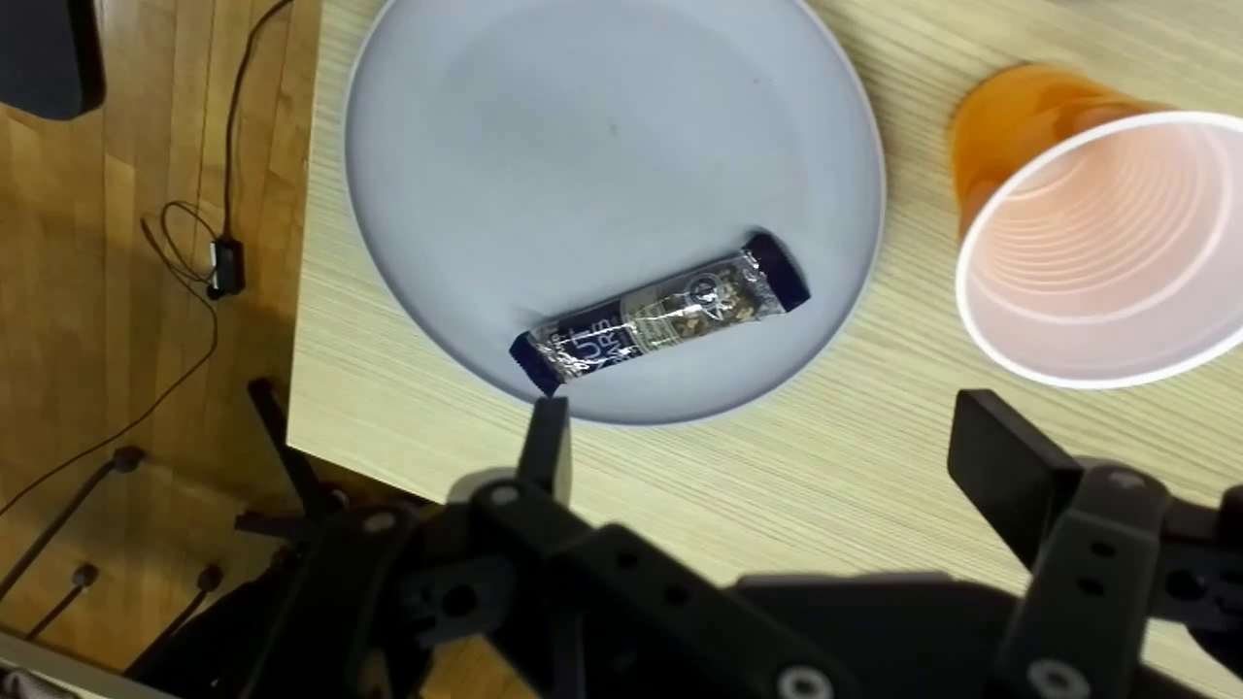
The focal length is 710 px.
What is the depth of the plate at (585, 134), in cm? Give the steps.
Physical size ~ 26.5 cm
Edges: (353, 212), (883, 212)
Size in the image = 883 - 353 = 530 px
Distance = focal length * physical size / size in the image = 710 * 26.5 / 530 = 35.5 cm
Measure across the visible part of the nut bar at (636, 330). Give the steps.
Physical size ~ 15.9 cm
Edges: (529, 376), (792, 264)
Size in the image = sqrt((792 - 529)**2 + (376 - 264)**2) = 286 px
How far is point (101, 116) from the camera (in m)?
1.242
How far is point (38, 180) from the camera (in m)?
1.346
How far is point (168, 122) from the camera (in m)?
1.224
